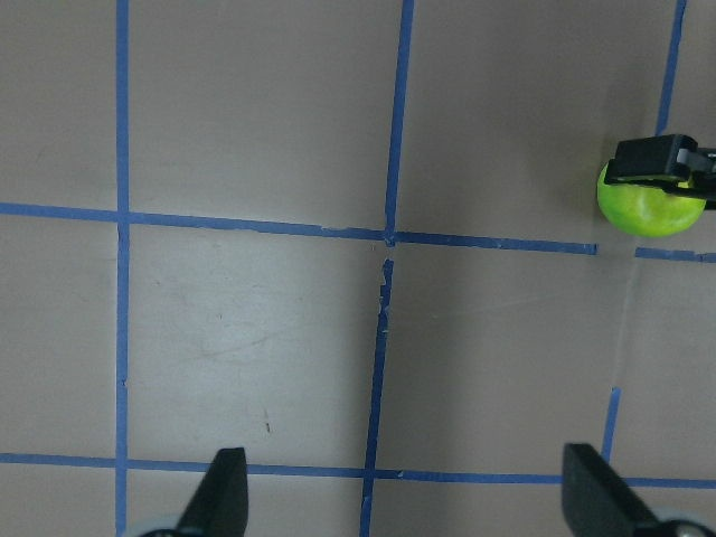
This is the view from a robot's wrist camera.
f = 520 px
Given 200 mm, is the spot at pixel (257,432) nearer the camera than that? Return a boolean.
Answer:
False
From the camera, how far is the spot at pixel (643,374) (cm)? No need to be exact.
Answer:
About 52 cm
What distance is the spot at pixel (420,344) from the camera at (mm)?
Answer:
About 500 mm
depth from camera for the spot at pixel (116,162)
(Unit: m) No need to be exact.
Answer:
About 0.46 m
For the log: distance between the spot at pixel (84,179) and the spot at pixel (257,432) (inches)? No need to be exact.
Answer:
About 11 in
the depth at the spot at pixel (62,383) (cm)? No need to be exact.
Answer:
About 49 cm
